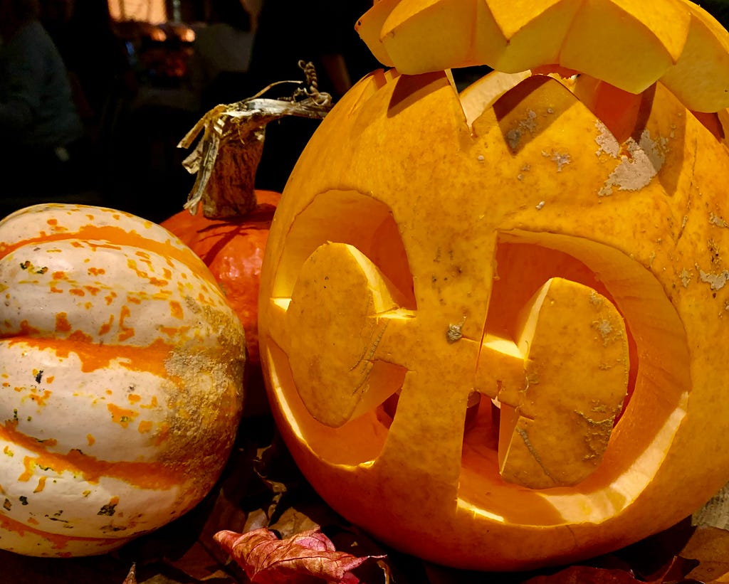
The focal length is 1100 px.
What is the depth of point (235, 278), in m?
0.621
